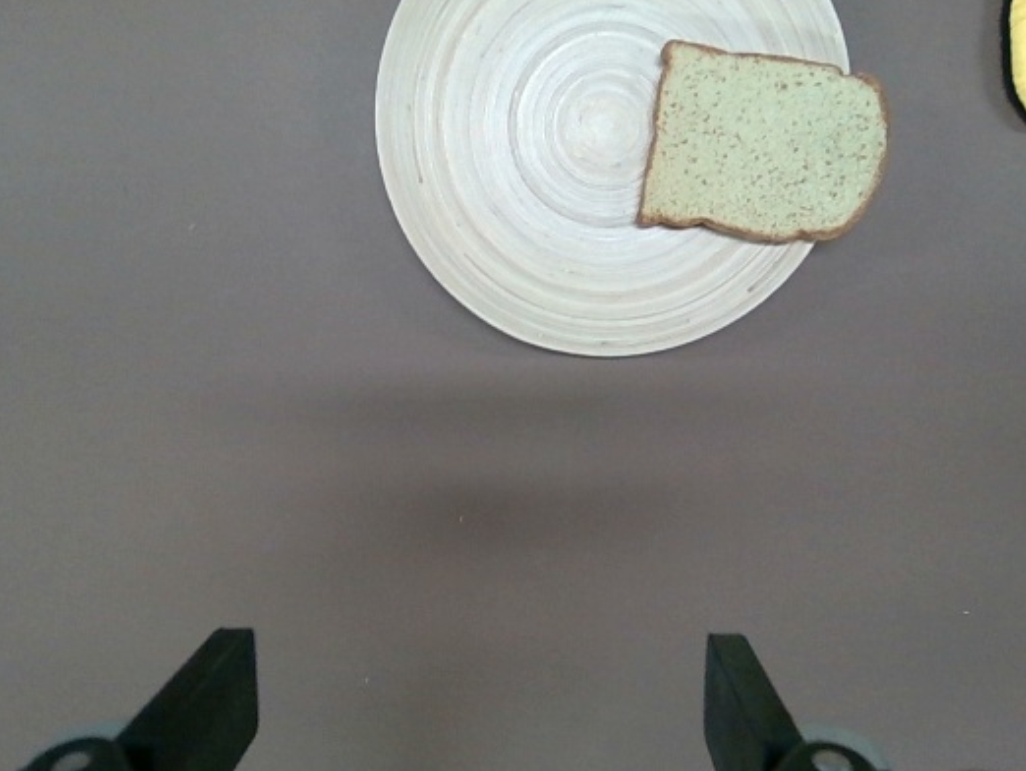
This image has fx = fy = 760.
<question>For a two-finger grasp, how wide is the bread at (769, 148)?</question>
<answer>141mm wide.</answer>
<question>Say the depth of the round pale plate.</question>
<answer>492mm.</answer>
